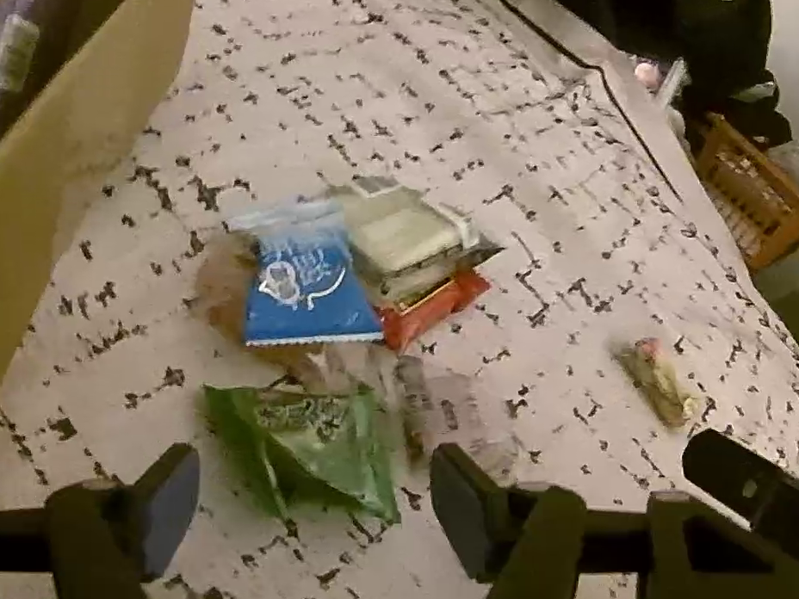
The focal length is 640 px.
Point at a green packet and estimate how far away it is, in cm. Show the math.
Pixel: (299, 447)
Opposite edges: (227, 452), (390, 455)
Span in pixels = √((390 - 227)² + (455 - 452)²) = 163 px
Real span ≈ 5.3 cm
Depth = focal length · real span / span in pixels = 640 · 5.3 / 163 = 20.8 cm
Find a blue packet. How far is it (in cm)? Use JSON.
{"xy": [308, 295], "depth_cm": 21.6}
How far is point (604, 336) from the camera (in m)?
0.32
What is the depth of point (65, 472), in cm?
18.2
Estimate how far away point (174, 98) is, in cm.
29.5
